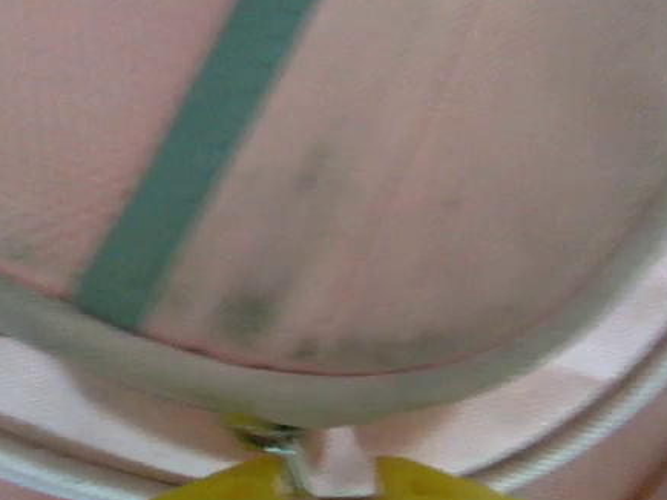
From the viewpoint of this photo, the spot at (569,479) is 0.120 m away.
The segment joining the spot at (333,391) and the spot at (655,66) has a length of 0.076 m.
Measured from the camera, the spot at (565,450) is 0.107 m away.
